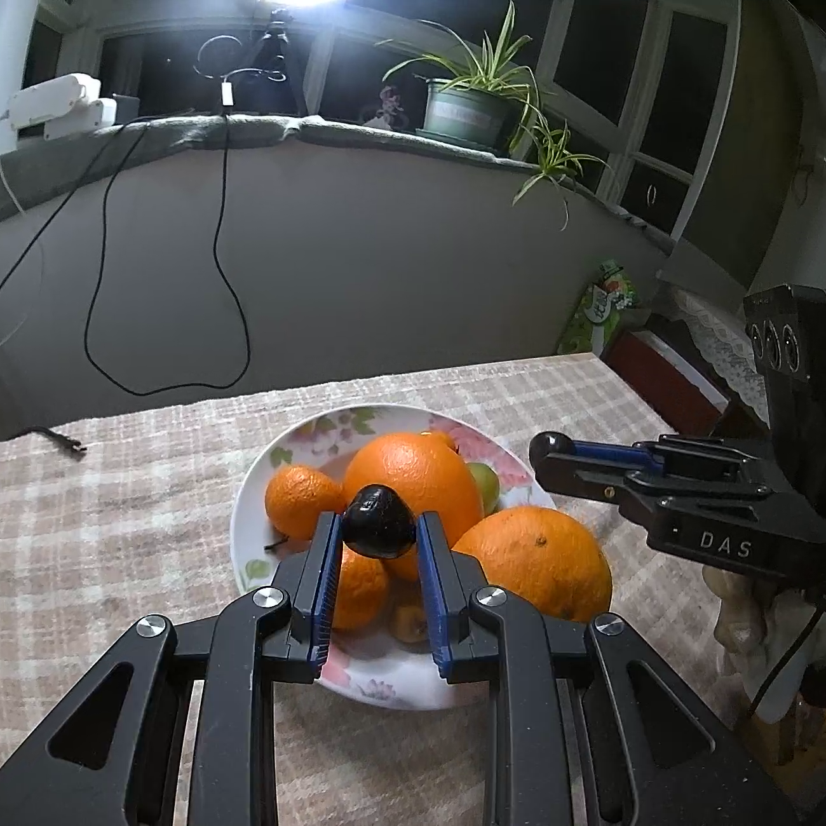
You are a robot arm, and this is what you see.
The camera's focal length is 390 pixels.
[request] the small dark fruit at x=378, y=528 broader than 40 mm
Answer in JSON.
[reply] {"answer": false}
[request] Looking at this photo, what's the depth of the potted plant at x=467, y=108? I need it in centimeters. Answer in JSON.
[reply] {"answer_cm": 45.6}
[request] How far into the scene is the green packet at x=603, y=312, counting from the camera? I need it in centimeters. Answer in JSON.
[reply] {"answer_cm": 77.6}
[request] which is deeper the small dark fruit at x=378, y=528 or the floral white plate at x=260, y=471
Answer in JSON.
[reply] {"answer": "floral white plate"}
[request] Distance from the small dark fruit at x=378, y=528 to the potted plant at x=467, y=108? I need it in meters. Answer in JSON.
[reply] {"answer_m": 0.638}
